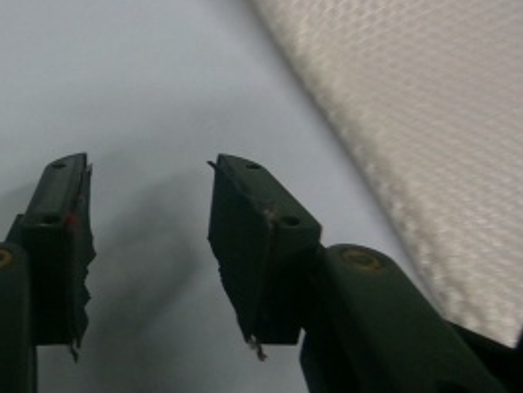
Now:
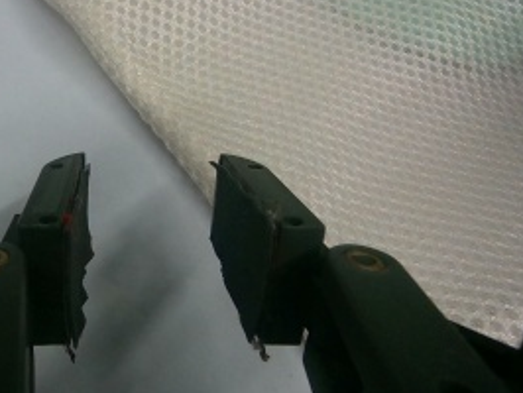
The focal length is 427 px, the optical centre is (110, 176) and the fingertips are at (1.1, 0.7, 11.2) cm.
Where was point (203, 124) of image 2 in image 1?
[376, 101]
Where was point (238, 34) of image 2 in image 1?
[428, 10]
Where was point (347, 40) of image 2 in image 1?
out of view
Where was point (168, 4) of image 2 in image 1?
out of view
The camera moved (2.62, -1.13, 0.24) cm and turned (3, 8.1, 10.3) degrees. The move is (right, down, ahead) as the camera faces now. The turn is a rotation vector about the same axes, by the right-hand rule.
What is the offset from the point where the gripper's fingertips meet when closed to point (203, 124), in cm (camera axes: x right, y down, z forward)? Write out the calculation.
In image 1: (376, 101)
Lens distortion: small
Without the rotation = (376, 101) rotated by (-3, -8.1, -10.3) degrees = (283, 91)
Parallax in x = 283 - 203 = 80 px
Pixels from centre = 283 - 110 = 173 px
Depth = (focal length · move right - pixels from centre · move ahead) / parallax = (427 · 2.62 - 173 · 0.24) / 80 = (1118.74 - 41.52) / 80 = 1077.22 / 80 = 13.5 cm
Right of the camera = (x - centre x) · depth / focal length = (203 - 110) · 13.5 / 427 = 2.9 cm
Down from the camera = (y - centre y) · depth / focal length = (124 - 176) · 13.5 / 427 = -1.6 cm
Offset = (right, down, depth) - fingertips = (2.9, -1.6, 13.5) - (1.1, 0.7, 11.2) = (1.8, -2.3, 2.3) cm
Is that point where the fingertips would close? no
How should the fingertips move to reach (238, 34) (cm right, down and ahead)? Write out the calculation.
In image 1: (428, 10)
Lens distortion: small
Without the rotation = (428, 10) rotated by (-3, -8.1, -10.3) degrees = (309, 4)
Parallax in x = 309 - 238 = 71 px
Pixels from centre = 309 - 110 = 199 px
Depth = (focal length · move right - pixels from centre · move ahead) / parallax = (427 · 2.62 - 199 · 0.24) / 71 = (1118.74 - 47.76) / 71 = 1070.98 / 71 = 15.1 cm
Right of the camera = (x - centre x) · depth / focal length = (238 - 110) · 15.1 / 427 = 4.5 cm
Down from the camera = (y - centre y) · depth / focal length = (34 - 176) · 15.1 / 427 = -5.0 cm
Offset = (right, down, depth) - fingertips = (4.5, -5.0, 15.1) - (1.1, 0.7, 11.2) = (3.4, -5.7, 3.9) cm
Is that point where the fingertips would close? no
